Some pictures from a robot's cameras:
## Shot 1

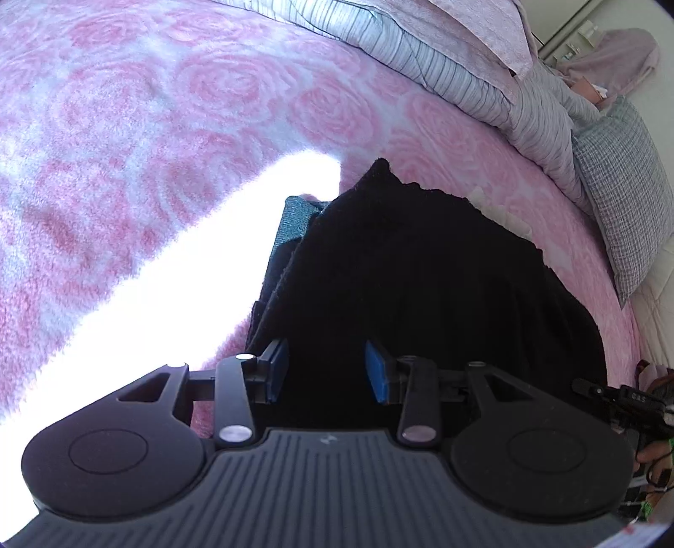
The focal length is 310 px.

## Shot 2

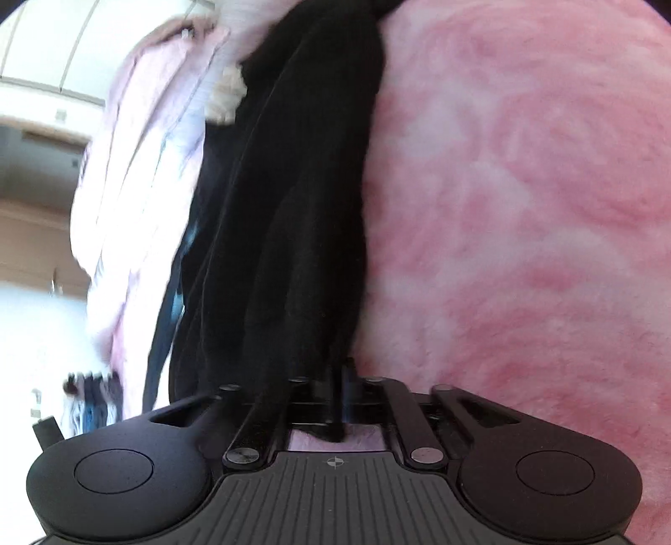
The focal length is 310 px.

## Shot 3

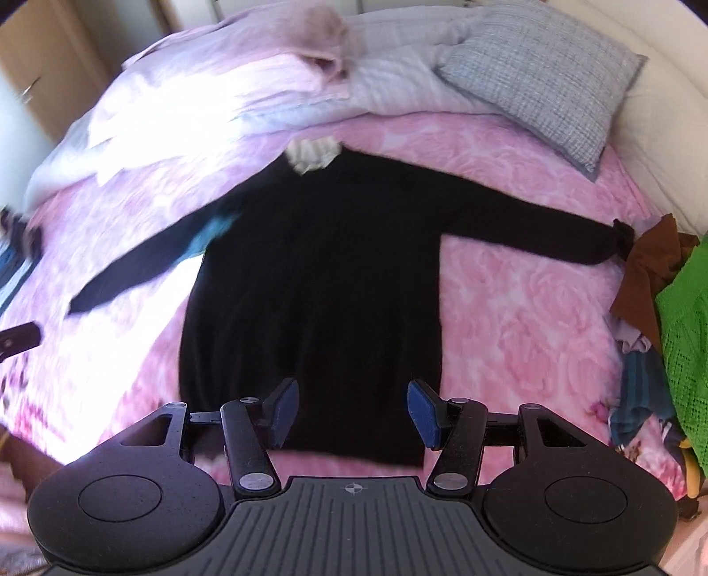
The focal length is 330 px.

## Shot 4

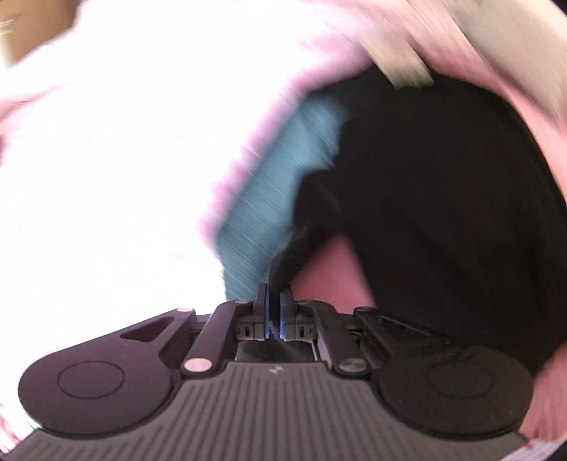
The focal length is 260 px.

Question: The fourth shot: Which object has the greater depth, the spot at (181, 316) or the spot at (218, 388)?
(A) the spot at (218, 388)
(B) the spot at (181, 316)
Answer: B

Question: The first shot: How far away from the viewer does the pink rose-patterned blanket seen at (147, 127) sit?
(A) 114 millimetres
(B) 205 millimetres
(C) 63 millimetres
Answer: B

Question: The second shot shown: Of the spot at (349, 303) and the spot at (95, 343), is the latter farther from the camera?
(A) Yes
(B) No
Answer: A

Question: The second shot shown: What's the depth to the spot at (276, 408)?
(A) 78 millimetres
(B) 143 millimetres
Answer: A

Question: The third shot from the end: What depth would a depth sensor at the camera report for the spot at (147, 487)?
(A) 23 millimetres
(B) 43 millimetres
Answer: B

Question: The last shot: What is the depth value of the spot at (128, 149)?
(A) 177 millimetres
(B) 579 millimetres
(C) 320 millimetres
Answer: C

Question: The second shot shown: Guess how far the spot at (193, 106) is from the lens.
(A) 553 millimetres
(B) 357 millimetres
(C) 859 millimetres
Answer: A

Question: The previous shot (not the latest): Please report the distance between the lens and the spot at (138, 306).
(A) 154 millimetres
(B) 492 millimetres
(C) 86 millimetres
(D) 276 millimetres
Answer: B

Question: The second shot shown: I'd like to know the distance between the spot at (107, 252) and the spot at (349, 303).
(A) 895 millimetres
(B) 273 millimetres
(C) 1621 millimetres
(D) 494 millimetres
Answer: A

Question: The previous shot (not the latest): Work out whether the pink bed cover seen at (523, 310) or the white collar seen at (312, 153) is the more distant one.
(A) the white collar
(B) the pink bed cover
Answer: A

